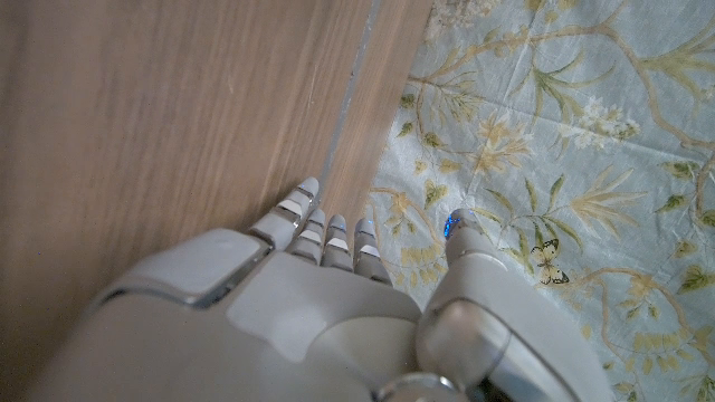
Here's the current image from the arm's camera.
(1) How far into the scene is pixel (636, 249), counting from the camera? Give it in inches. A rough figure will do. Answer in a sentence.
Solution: It's roughly 16 in from the lens.
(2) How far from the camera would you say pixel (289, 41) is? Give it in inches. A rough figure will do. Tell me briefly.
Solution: 5 in, roughly.
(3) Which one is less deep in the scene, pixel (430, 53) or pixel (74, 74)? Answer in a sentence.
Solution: It looks like pixel (74, 74) is nearer.
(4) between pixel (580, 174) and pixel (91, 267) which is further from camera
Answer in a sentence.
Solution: The more distant is pixel (580, 174).
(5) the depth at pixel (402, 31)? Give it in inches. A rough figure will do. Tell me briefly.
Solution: Looks like 13 in.
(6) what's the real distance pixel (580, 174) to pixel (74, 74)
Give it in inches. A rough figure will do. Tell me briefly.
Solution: Just about 22 in.
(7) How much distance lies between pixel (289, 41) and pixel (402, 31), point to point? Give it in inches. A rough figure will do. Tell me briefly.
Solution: Around 10 in, point to point.
